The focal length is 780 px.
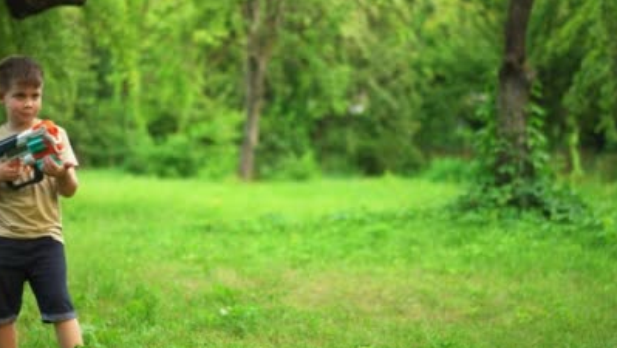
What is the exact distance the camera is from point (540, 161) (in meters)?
12.3

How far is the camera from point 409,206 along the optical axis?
14800mm

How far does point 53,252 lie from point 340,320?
276cm

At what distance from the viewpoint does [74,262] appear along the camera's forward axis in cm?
792

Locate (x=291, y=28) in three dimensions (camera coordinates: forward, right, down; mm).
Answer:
(25664, -566, -4743)

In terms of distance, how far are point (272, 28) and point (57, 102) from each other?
9.30 meters

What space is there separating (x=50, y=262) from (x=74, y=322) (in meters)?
0.36

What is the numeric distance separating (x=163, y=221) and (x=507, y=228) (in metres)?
5.23

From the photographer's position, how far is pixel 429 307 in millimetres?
6806

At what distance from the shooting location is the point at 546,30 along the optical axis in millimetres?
22388

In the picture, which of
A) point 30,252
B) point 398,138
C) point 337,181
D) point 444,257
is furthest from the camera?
point 398,138

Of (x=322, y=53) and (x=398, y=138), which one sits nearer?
(x=322, y=53)

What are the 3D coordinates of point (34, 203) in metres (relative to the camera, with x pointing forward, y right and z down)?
(4.01, -1.44, 0.15)

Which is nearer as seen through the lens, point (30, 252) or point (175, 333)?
point (30, 252)

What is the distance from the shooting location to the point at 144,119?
31.8 m

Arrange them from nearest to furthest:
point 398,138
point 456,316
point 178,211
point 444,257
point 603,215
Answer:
1. point 456,316
2. point 444,257
3. point 603,215
4. point 178,211
5. point 398,138

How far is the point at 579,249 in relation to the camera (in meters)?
9.09

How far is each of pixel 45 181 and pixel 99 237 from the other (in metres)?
6.19

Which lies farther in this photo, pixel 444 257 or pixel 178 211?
pixel 178 211

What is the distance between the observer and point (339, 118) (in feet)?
108

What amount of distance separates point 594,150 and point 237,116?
43.7 feet

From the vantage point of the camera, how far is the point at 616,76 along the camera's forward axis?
640 inches

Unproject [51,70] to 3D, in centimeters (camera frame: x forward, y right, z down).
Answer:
(1451, -485, -196)
